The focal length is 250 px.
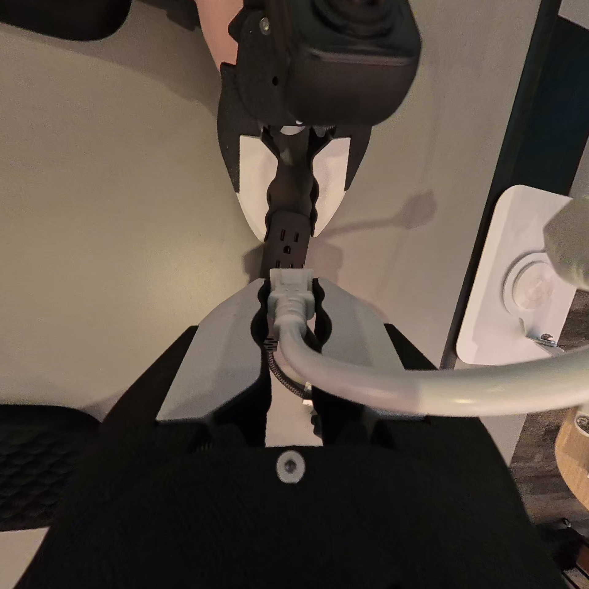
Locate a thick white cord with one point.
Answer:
[414,391]

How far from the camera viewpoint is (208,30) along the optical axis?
0.153 metres

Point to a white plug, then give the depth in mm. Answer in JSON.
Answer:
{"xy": [290, 293], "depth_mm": 114}

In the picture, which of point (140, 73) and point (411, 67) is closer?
point (411, 67)

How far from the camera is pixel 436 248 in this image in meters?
0.289

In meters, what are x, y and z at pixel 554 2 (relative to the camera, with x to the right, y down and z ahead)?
(0.268, -0.301, 0.255)

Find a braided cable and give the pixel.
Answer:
(283, 376)

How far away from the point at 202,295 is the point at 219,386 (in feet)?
0.634

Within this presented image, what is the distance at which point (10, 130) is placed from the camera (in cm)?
19.3

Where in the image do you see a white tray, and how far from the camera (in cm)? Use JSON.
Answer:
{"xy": [510, 280], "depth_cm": 30.9}

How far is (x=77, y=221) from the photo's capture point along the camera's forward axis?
0.704ft

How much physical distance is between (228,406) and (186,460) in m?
0.016

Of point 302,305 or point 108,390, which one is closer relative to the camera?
point 302,305

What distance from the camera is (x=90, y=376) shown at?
24.3 cm

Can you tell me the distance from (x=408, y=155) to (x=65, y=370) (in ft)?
1.327

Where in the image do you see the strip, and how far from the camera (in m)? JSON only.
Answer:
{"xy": [286, 242], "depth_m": 0.226}

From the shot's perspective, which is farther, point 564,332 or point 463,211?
point 564,332

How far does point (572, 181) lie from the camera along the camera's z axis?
12.05 inches

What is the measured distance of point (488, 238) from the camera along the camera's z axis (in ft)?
0.968

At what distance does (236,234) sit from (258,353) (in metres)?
0.185

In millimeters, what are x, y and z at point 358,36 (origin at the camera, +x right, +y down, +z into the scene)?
(18, -73, 71)

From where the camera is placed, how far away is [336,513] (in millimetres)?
44
